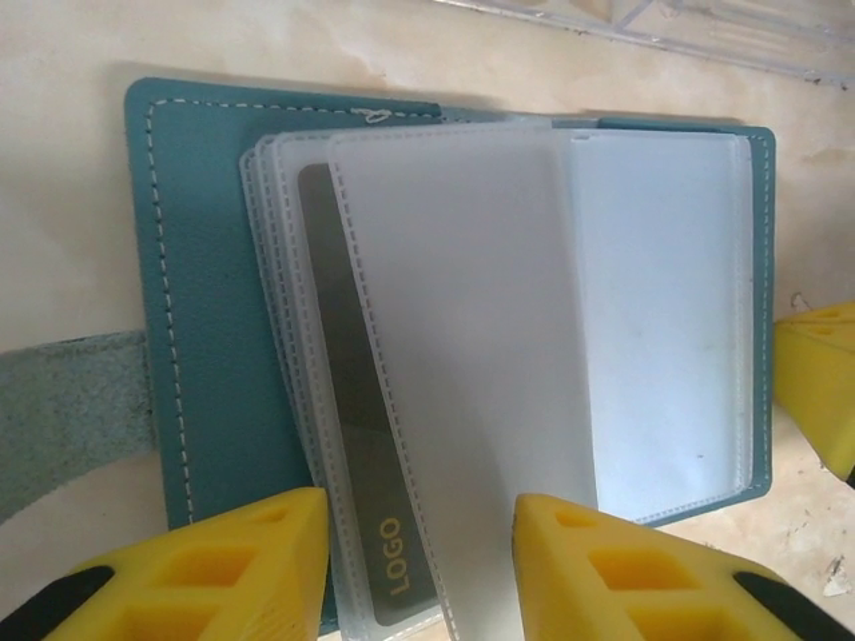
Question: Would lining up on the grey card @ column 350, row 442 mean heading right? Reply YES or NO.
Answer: NO

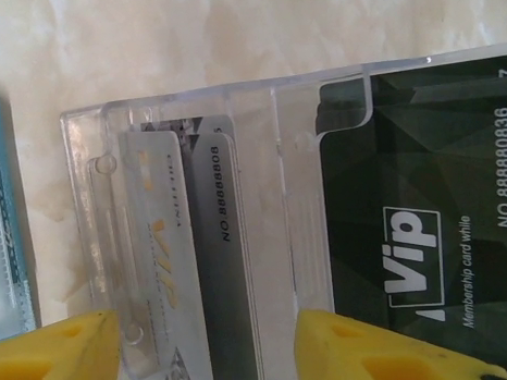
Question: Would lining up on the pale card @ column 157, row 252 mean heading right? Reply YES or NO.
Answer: NO

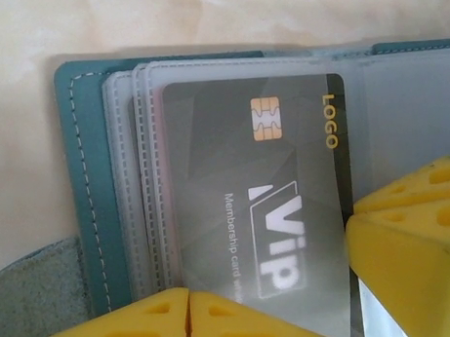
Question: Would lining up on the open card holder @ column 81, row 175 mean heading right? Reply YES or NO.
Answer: NO

